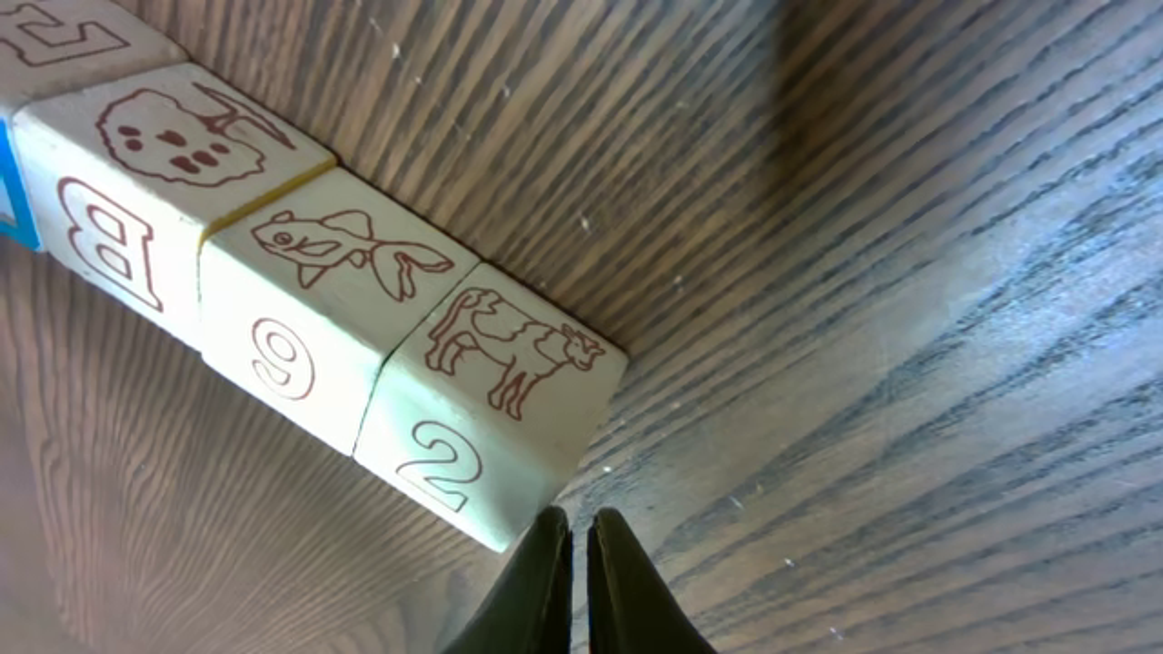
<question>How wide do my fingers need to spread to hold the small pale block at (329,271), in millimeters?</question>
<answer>31 millimeters</answer>
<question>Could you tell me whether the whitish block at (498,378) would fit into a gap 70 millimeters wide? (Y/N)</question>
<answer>Y</answer>
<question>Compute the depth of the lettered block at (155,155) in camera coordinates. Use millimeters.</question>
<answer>87 millimeters</answer>
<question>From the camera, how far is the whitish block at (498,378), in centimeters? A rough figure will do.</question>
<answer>9 centimeters</answer>
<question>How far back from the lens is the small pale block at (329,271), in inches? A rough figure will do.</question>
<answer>3 inches</answer>
